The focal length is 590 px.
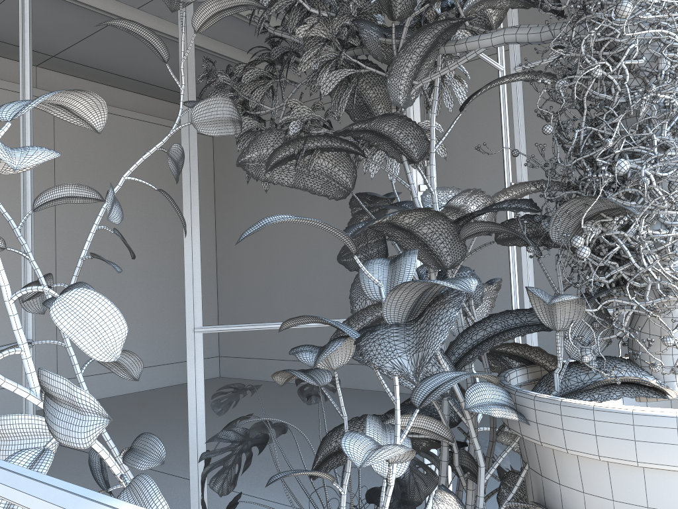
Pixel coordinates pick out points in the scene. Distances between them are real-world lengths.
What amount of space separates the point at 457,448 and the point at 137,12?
631 cm

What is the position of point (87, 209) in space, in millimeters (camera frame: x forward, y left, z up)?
(7563, 3245, 576)

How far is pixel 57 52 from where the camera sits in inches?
285

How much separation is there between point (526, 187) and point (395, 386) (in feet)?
2.92

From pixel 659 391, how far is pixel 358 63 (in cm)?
90

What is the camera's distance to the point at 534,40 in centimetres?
115

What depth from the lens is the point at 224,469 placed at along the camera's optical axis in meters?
1.49

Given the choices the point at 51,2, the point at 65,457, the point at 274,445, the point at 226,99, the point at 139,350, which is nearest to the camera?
the point at 226,99

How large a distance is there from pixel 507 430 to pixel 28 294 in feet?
3.83

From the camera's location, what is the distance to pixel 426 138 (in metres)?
1.29

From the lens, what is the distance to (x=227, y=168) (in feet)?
29.8

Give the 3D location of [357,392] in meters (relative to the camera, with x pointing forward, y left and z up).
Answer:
(7.25, -0.22, -1.70)

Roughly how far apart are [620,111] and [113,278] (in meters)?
7.65

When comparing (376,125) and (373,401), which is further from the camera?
(373,401)

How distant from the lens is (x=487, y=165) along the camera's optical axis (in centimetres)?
644

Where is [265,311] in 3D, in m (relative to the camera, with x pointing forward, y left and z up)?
(8.50, 1.06, -0.82)

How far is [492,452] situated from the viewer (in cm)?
124

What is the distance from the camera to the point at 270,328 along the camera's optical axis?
192 centimetres

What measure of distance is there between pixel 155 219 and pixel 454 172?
4293 mm

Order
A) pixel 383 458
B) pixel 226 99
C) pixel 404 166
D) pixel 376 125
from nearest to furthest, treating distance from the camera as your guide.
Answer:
1. pixel 383 458
2. pixel 226 99
3. pixel 376 125
4. pixel 404 166

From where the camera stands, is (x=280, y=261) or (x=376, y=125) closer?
(x=376, y=125)

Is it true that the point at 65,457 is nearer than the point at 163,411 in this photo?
Yes

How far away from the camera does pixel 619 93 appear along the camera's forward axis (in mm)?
1018
